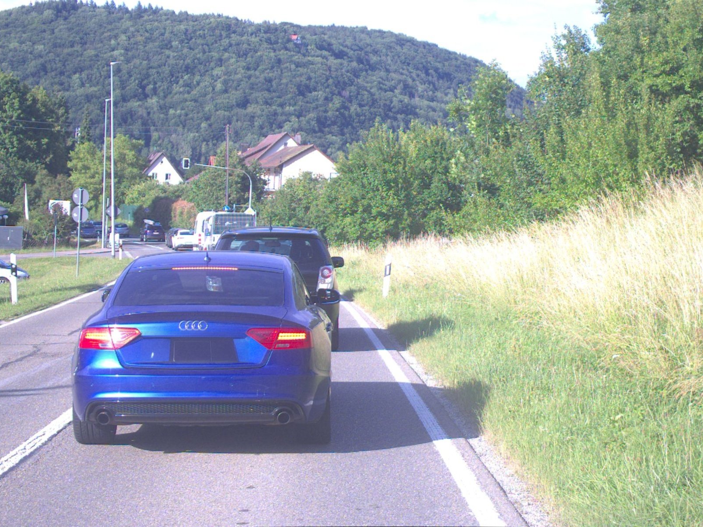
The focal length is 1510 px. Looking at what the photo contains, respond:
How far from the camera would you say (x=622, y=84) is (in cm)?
4056

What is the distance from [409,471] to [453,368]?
6.49m

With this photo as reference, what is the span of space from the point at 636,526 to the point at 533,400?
16.2 feet

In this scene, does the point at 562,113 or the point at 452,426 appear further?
the point at 562,113

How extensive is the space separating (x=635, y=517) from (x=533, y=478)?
2.10 m

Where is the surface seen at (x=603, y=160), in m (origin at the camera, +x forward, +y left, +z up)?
(33.37, -5.59, 2.29)

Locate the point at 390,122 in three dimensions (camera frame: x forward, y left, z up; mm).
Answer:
(74017, -1907, 6906)

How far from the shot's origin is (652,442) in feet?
29.6

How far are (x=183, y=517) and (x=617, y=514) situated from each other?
91.9 inches

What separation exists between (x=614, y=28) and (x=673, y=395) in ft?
112

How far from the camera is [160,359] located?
9.57 m

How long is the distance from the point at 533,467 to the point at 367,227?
62.4 meters

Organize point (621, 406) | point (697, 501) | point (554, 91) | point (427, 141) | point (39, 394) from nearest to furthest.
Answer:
1. point (697, 501)
2. point (621, 406)
3. point (39, 394)
4. point (554, 91)
5. point (427, 141)

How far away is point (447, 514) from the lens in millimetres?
8281

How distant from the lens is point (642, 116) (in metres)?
33.1

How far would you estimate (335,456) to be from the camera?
10.3m

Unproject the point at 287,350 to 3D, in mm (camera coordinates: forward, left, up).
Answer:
(9950, 424, -571)

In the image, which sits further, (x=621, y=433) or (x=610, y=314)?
(x=610, y=314)

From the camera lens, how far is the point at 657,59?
4063 centimetres

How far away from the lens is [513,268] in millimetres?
25086

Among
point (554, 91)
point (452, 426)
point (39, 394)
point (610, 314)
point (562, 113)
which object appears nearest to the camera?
point (452, 426)

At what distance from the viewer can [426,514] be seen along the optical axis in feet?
27.2
